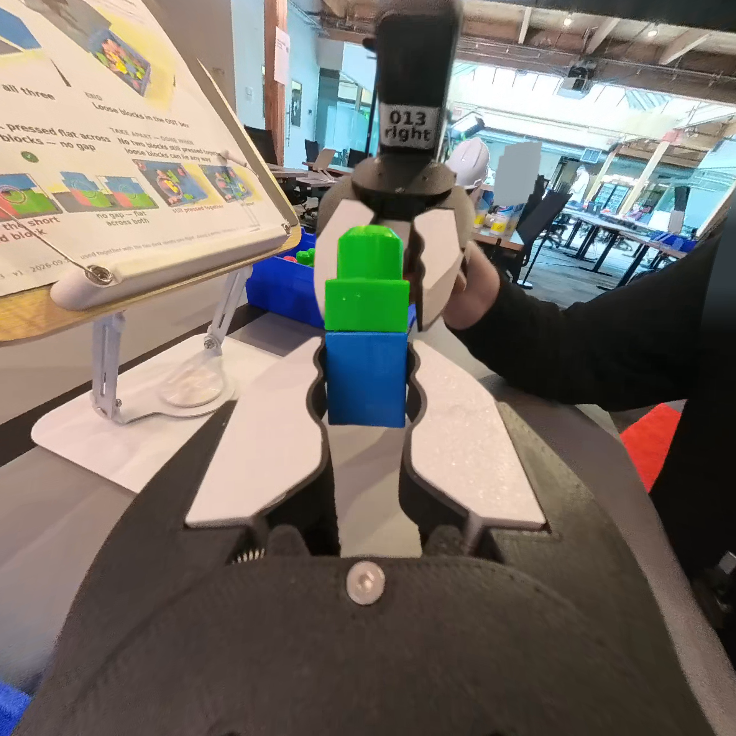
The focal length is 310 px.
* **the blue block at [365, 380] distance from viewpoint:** 12.1 cm
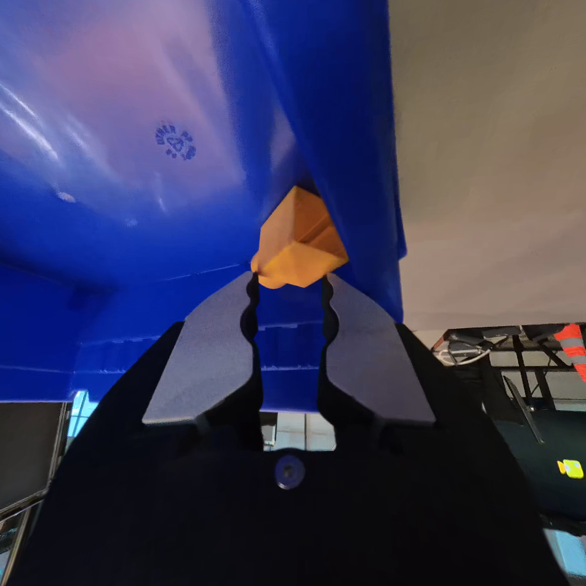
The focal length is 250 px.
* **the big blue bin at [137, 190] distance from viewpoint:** 12.3 cm
